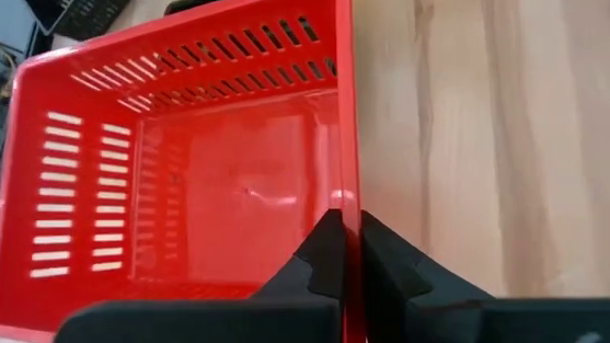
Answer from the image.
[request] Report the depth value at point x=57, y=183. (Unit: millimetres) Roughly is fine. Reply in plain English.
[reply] 169 mm or so.
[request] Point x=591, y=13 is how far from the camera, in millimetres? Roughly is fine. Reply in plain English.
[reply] The camera is 215 mm from point x=591, y=13.
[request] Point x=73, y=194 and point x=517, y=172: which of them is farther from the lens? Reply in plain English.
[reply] That would be point x=517, y=172.
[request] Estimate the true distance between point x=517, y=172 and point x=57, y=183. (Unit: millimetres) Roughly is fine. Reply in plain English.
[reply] It comes to 251 mm.
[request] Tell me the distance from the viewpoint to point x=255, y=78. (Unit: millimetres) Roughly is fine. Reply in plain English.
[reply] 164 mm, roughly.
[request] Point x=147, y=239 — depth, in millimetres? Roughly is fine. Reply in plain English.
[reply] I'd say 193 mm.
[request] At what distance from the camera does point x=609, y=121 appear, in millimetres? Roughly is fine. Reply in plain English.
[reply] Roughly 199 mm from the viewpoint.
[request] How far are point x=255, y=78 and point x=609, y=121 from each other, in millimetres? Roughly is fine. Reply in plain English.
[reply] Straight line: 203 mm.
